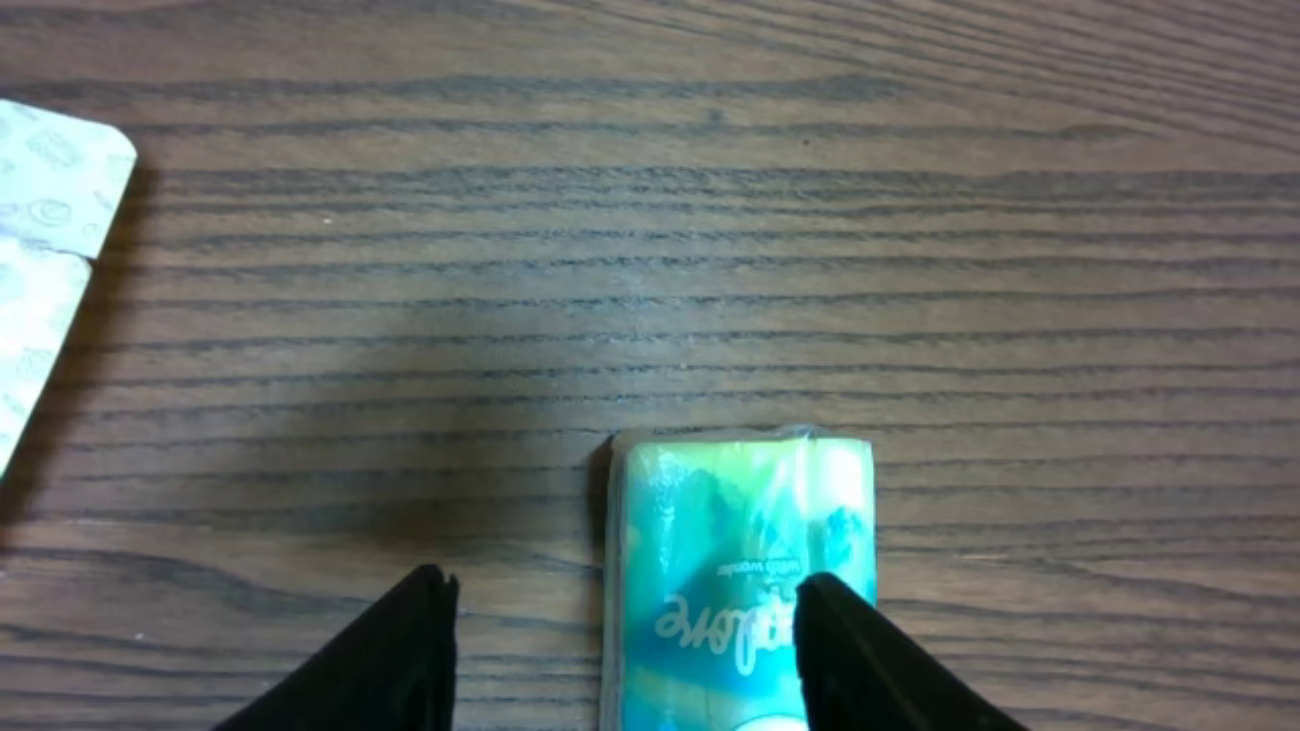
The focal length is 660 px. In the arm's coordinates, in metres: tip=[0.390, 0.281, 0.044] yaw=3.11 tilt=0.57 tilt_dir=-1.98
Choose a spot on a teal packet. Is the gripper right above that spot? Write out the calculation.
Teal packet: pixel (742, 506)
Spot straight below the gripper: (613, 570)
Offset right in the image: about 0.024 m
Offset up in the image: about 0.011 m
Image right, in the arm's axes = (cos(yaw), sin(yaw)) = (cos(3.11), sin(3.11)) = (-1.000, 0.032)
Image up, in the arm's axes = (-sin(yaw), cos(yaw)) = (-0.032, -1.000)
Move = offset right * image right + offset up * image up = 0.024 * (-1.000, 0.032) + 0.011 * (-0.032, -1.000) = (-0.024, -0.010) m
Target = tip + move = (0.390, 0.281) + (-0.024, -0.010) = (0.366, 0.271) m
Distance to move = sqrt((-0.024)^2 + (-0.010)^2) = 0.026 m
Lined up (within 0.02 m)? 0.026 >= 0.02, so no
